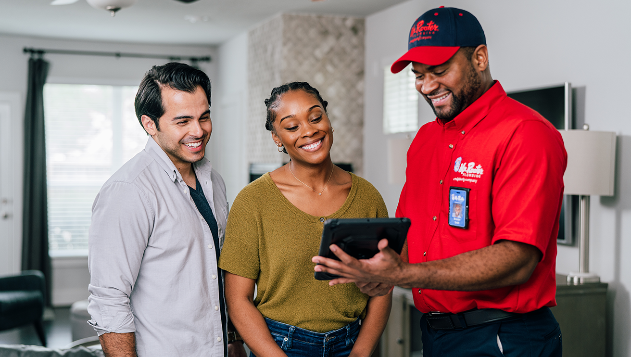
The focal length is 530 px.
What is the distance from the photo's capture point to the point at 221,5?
4617mm

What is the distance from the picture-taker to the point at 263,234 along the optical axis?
156 centimetres

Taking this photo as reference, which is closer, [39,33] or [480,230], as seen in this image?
[480,230]

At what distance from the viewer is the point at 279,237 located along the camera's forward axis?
155cm

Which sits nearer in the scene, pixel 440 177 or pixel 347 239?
pixel 347 239

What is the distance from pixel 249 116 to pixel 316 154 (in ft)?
13.7

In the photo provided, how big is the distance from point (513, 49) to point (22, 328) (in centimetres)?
543

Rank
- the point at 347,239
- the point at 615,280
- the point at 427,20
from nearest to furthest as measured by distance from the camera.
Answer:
1. the point at 347,239
2. the point at 427,20
3. the point at 615,280

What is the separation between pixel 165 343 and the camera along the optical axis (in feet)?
4.94

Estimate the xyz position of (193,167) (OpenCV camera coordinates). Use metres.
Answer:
(-0.40, -0.04, 1.75)

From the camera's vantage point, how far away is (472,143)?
1.43 metres

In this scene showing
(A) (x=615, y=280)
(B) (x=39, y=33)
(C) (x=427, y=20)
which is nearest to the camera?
(C) (x=427, y=20)

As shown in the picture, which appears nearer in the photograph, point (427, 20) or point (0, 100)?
point (427, 20)

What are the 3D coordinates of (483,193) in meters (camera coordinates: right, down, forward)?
(0.43, 0.04, 1.36)

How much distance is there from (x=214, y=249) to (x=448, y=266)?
0.70m

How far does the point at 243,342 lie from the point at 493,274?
97 cm

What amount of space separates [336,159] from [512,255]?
12.5 ft

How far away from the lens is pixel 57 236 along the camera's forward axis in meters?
6.51

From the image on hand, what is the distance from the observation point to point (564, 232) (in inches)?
116

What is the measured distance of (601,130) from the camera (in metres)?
2.74

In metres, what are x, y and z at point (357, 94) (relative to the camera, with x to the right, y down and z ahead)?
(0.40, -0.81, 5.10)

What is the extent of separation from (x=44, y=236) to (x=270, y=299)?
5.49 m

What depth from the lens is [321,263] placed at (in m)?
1.20
